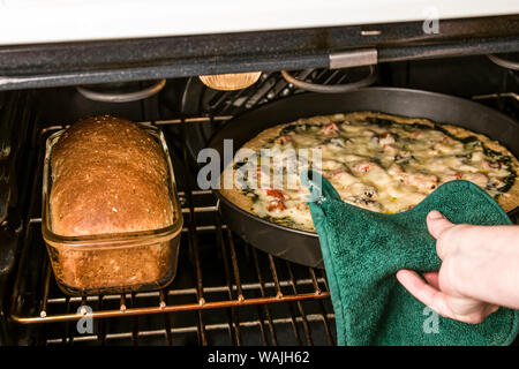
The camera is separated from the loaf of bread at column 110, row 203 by 97.6cm.
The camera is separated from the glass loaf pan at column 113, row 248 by 95.0cm.
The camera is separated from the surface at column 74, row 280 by 99.0cm.
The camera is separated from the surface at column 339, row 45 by 88.4cm.
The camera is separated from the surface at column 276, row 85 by 130.6cm.
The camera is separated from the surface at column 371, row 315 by 94.0cm.
